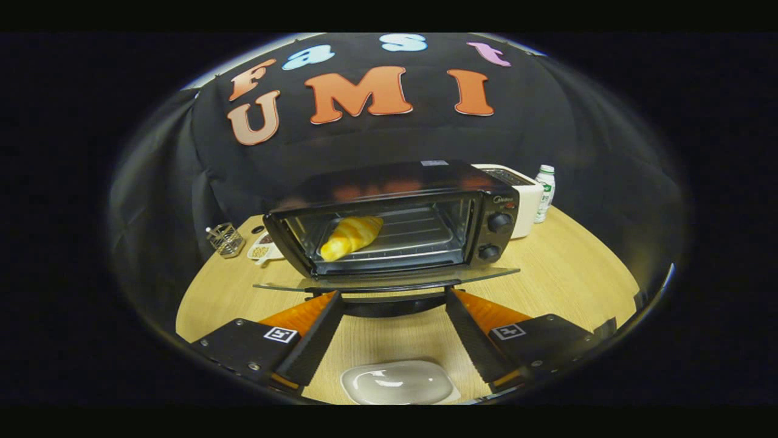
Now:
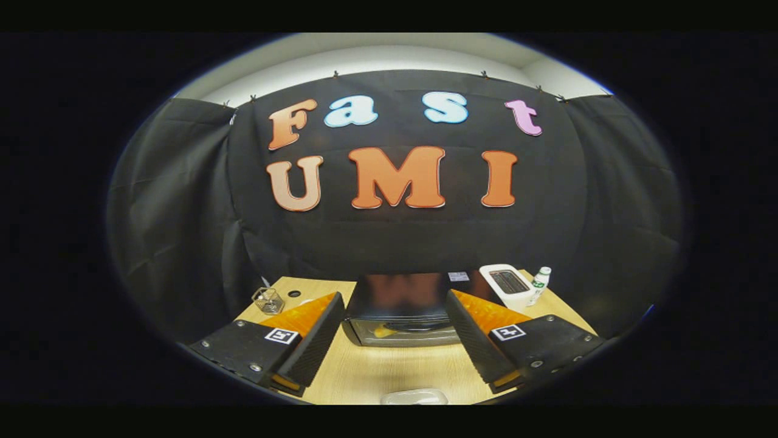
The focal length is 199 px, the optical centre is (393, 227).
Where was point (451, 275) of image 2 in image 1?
[424, 162]
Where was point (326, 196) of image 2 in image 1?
[285, 121]
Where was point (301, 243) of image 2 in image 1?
[264, 173]
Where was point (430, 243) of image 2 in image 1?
[401, 144]
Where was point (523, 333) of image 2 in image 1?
on the gripper
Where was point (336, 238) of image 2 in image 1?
[297, 157]
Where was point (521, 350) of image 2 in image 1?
on the gripper
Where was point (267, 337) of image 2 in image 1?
on the gripper
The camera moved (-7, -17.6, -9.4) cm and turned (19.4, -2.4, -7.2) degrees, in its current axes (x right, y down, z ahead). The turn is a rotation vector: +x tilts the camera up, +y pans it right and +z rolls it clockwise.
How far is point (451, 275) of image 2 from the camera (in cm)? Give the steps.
Match in image 1: (424, 162)
Lens distortion: too large to triangulate
Estimated depth: about 57.1 cm
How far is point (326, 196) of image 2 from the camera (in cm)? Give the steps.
Match in image 1: (285, 121)
Lens distortion: too large to triangulate
Estimated depth: about 83.2 cm
